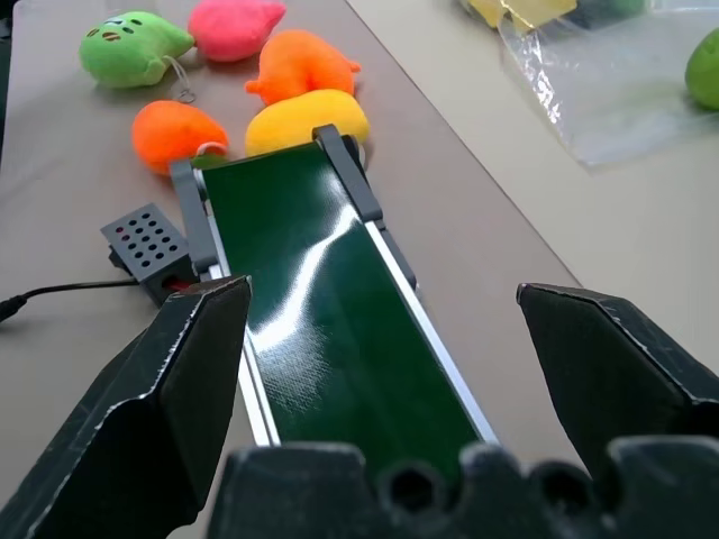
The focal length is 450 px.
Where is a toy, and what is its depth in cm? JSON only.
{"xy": [126, 53], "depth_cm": 39.5}
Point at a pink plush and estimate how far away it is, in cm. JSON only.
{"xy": [230, 30], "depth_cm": 42.2}
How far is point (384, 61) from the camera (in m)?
0.462
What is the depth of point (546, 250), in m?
0.313
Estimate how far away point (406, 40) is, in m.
0.486
